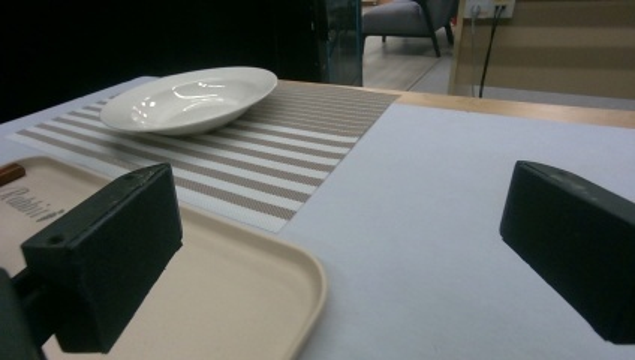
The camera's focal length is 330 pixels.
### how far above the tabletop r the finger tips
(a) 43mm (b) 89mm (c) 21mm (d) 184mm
b

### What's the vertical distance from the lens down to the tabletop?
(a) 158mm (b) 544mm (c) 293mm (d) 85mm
a

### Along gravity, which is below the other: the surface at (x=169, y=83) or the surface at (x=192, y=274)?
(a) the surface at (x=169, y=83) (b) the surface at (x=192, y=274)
b

